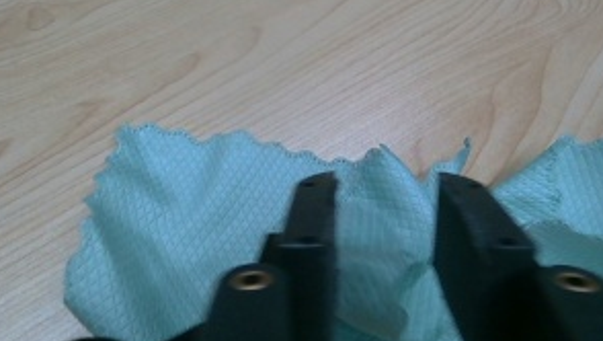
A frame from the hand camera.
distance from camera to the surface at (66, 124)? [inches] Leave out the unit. 7.3
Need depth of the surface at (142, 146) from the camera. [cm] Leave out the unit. 18.1
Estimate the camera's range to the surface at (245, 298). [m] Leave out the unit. 0.066
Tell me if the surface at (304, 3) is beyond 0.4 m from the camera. No
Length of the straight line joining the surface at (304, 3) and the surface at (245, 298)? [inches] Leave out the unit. 7.9
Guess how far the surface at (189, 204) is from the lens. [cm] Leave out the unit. 17.1
